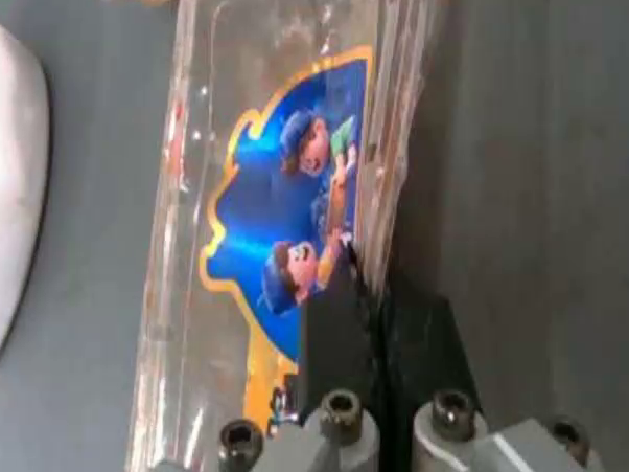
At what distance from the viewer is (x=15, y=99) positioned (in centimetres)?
31.6

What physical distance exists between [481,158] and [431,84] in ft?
0.092

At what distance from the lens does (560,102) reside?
14.3 cm

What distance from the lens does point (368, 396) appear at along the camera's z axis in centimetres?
10.0

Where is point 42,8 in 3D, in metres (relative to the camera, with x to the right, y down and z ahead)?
(-0.207, -0.129, 0.396)

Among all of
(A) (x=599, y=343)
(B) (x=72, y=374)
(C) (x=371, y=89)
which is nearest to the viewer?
(A) (x=599, y=343)

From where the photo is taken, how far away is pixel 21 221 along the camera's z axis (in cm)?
30.6

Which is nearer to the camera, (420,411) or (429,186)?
(420,411)

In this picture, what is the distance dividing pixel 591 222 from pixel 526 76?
39 mm

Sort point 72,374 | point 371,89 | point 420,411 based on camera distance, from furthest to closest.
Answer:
point 72,374 → point 371,89 → point 420,411

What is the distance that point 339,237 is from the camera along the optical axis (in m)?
0.150

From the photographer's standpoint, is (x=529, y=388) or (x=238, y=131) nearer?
(x=529, y=388)

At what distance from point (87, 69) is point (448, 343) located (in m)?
0.296

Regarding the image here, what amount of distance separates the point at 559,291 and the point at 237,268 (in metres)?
0.096

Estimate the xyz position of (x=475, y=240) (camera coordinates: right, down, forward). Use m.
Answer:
(0.048, 0.001, 0.151)

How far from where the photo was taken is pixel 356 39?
6.43 inches

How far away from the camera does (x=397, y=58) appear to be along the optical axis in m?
0.152

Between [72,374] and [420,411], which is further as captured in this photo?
[72,374]

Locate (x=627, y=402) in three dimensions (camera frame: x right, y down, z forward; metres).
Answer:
(0.075, 0.030, 0.119)

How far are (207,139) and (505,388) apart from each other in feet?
0.384

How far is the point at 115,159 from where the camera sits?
290 mm

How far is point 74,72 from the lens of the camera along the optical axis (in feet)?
1.120
